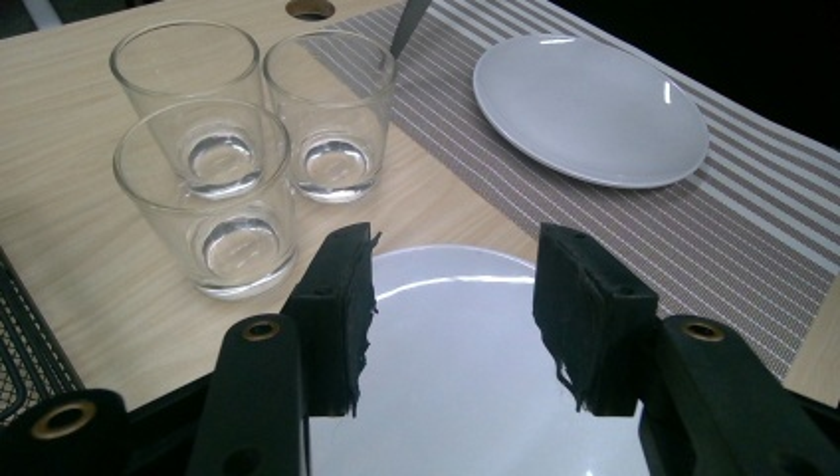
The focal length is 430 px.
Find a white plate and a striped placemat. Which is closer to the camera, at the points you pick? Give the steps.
White plate: at (581, 104), depth ~ 38.2 cm
Striped placemat: at (724, 237), depth ~ 31.3 cm
Compare the depths: 31.3 < 38.2
Closer: striped placemat
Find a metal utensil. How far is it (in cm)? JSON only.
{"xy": [401, 40], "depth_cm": 39.3}
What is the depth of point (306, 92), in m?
0.29
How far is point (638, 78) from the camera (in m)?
0.40
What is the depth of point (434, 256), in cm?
24.7
